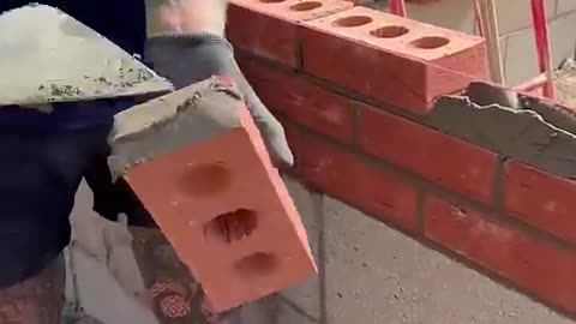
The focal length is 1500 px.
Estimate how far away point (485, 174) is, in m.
1.401
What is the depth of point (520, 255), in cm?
140.4
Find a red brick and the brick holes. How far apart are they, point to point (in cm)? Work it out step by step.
Red brick: pixel (223, 203), depth: about 123.8 cm
Brick holes: pixel (232, 226), depth: about 127.5 cm
Offset in the image plane: about 2.1 cm
Depth offset = 127.5 - 123.8 = 3.7 cm
Distance = sqrt(offset in the image plane^2 + depth offset^2) = sqrt(2.1^2 + 3.7^2) = 4.3 cm
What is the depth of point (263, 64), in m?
1.632
